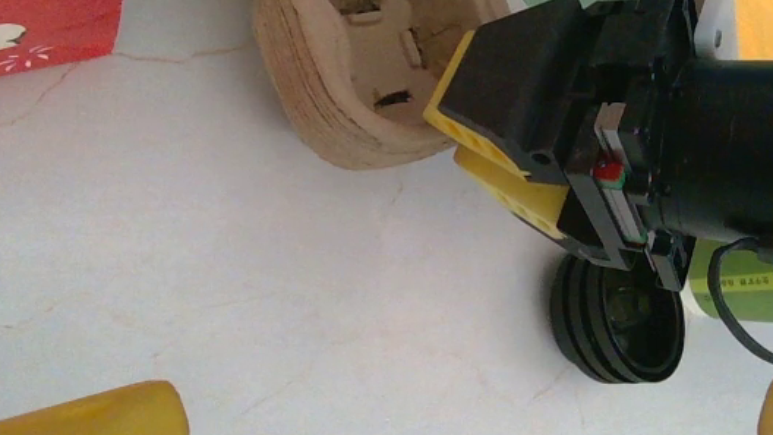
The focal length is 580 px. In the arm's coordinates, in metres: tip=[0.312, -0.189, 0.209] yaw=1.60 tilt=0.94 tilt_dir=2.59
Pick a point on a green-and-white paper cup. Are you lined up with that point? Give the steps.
Green-and-white paper cup: pixel (747, 284)
Where the gripper would land if lowered straight down: (198, 388)
Offset right in the image ≈ 0.333 m
Offset up in the image ≈ 0.060 m
Image right, in the arm's axes = (cos(yaw), sin(yaw)) = (cos(1.60), sin(1.60)) = (-0.029, 1.000)
Image up, in the arm's axes = (-sin(yaw), cos(yaw)) = (-1.000, -0.029)
Move = offset right × image right + offset up × image up = 0.333 × (-0.029, 1.000) + 0.060 × (-1.000, -0.029) = (-0.070, 0.331) m
New position = tip + move = (0.312, -0.189) + (-0.070, 0.331) = (0.242, 0.142) m
Length of the move = √((-0.070)² + 0.331²) = 0.338 m
Lined up (within 0.02 m)? 0.338 ≥ 0.02, so no
